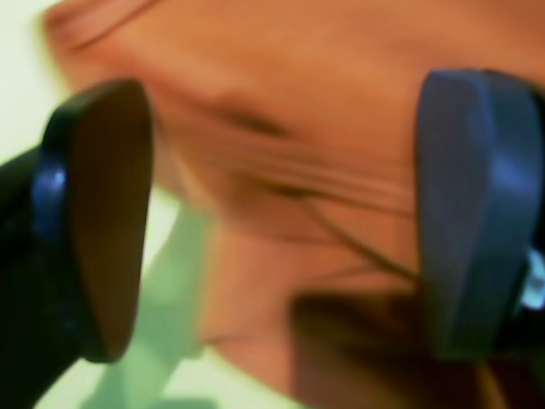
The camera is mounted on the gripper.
depth to the point at [406, 276]: 5.2 inches.
the point at [62, 390] distance from the point at [237, 88]: 2.9 inches.
the point at [237, 88] depth (from camera): 5.5 inches.
spatial distance the point at [514, 293] to the point at [243, 395]: 2.9 inches.
nearer item, the point at [514, 293] vs the point at [473, 385]: The point at [514, 293].
